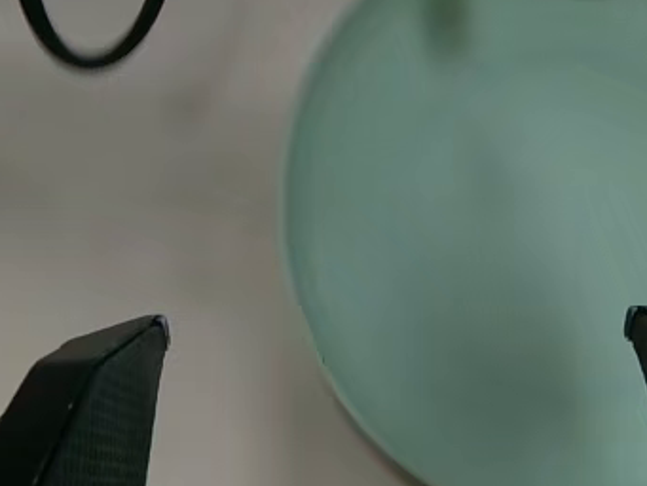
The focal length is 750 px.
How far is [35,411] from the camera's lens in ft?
0.233

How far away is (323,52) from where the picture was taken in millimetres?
231

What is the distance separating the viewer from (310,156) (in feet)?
0.762

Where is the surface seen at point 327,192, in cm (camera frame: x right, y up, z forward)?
(0.1, 1.5, 23.2)

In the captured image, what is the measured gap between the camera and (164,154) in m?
0.264

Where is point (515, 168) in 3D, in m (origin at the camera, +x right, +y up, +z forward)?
(0.062, 0.024, 0.243)

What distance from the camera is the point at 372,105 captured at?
23.6cm

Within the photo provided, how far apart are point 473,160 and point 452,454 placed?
3.64 inches

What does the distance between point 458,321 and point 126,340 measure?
6.07 inches

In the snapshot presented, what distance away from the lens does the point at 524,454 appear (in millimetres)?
216

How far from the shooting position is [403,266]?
231mm

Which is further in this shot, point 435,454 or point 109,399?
point 435,454

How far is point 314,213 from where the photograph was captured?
23.0cm

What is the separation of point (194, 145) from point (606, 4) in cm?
14.2

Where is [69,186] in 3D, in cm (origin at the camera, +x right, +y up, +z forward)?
(-8.7, 1.9, 25.8)

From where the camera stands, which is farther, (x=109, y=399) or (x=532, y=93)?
(x=532, y=93)

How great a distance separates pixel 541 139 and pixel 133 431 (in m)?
0.191

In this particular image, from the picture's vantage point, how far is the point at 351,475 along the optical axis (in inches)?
8.54

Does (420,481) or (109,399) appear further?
(420,481)

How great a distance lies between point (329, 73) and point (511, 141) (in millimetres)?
63
